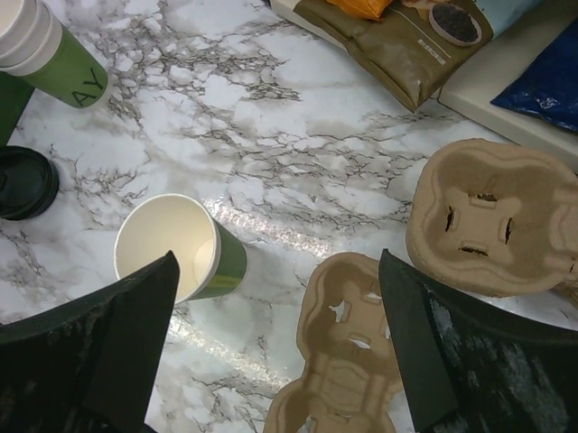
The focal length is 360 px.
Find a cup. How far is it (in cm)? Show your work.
Position in the image: (173, 223)
Edges: (123, 224), (243, 275)
Size in pixels = √((243 − 123)² + (275 − 224)²) = 130 px
Physical size ≈ 11.5 cm
Depth = focal length × physical size / size in pixels = 360 × 11.5 / 130 = 31.8 cm
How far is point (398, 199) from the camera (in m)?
0.348
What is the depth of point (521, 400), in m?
0.060
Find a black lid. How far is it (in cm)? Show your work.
Position in the image: (29, 176)
Edges: (29, 149), (29, 217)
Size in pixels = 217 − 149 = 68 px
Physical size ≈ 8.7 cm
Depth = focal length × physical size / size in pixels = 360 × 8.7 / 68 = 46.1 cm
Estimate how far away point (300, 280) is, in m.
0.350
